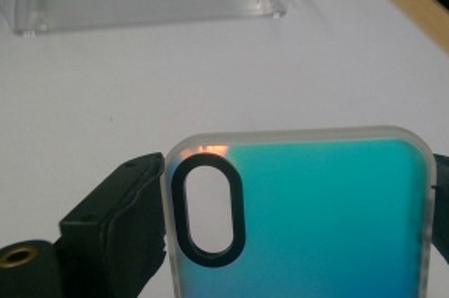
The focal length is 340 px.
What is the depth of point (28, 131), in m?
0.23
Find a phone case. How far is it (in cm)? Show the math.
Position in the image: (319, 272)
Edges: (168, 232), (428, 232)
Apparent span = 428 - 168 = 260 px
Actual span ~ 6.6 cm
Distance from the camera = focal length * actual span / apparent span = 340 * 6.6 / 260 = 8.6 cm
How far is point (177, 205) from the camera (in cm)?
8.4
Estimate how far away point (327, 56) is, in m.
0.32
